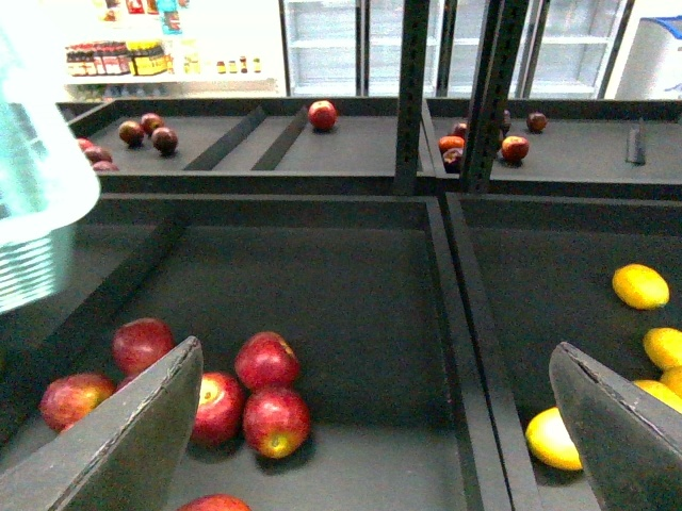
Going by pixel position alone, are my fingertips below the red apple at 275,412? No
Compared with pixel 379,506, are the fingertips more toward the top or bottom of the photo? Top
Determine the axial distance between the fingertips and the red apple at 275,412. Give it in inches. ~10in
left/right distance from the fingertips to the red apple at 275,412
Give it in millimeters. Left: 83mm
